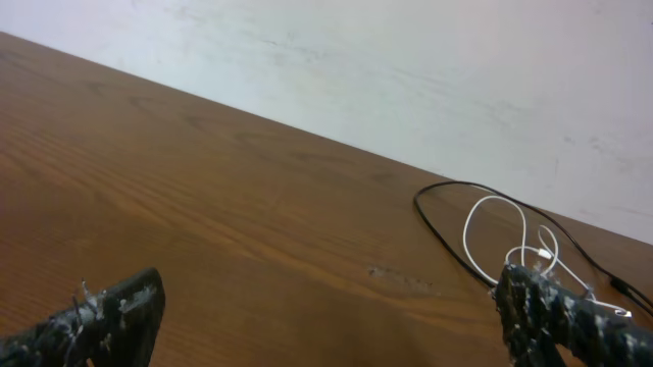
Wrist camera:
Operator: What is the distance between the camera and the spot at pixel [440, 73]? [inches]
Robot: About 21.2 inches.
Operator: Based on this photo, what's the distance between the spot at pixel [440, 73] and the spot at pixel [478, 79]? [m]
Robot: Close to 0.059 metres.
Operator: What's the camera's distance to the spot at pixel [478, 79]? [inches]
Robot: The depth is 20.8 inches.
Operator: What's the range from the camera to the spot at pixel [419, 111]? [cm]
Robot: Depth: 57.3 centimetres.
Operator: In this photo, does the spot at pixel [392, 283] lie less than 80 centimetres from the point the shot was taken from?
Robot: yep
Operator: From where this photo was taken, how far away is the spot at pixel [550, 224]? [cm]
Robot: Looks like 55.2 centimetres.
